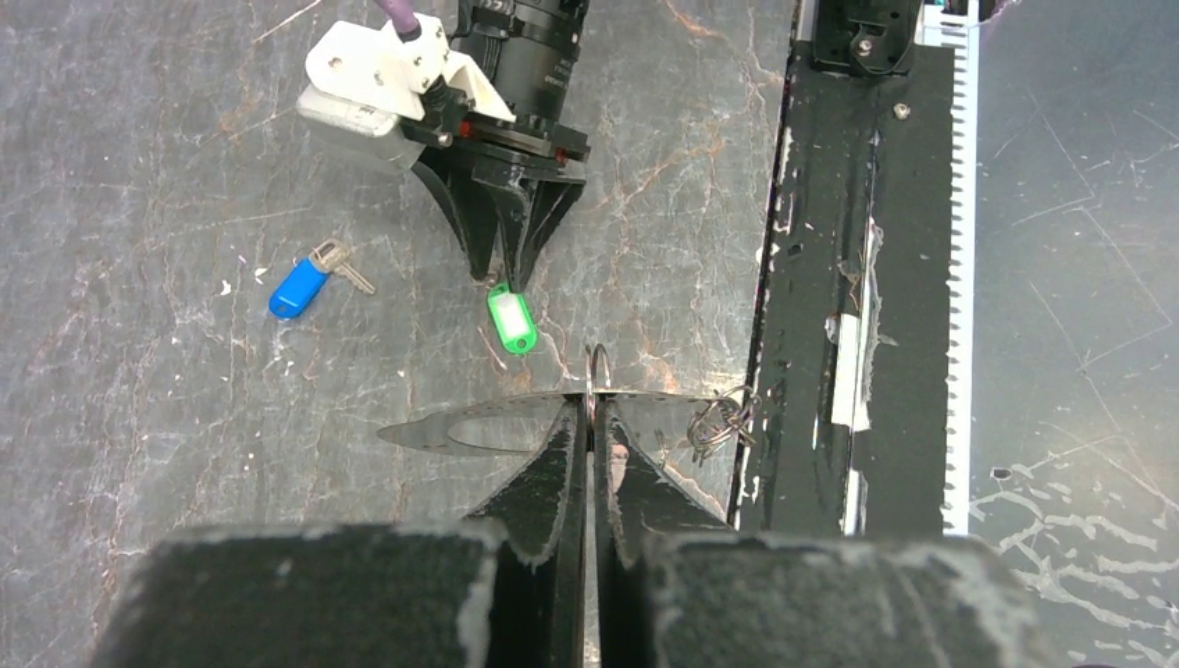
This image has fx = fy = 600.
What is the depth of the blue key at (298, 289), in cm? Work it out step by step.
Real size ≈ 3.8 cm
Opposite edges: (277, 315), (315, 269)
Size in the image = √((315 − 277)² + (315 − 269)²) = 60 px
Depth = focal length × real size / size in the image = 600 × 3.8 / 60 = 38.0 cm
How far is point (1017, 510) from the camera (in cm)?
33.3
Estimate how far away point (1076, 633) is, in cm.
31.4
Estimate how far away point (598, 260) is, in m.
0.395
